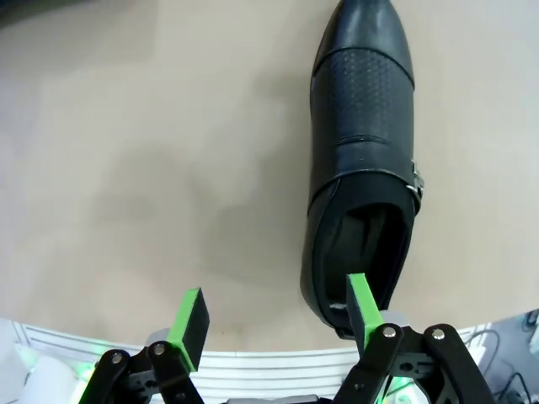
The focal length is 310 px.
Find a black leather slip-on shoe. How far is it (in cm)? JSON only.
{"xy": [365, 180], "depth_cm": 17.1}
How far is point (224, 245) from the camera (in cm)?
27.7
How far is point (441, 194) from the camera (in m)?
0.271
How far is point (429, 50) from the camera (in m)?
0.230
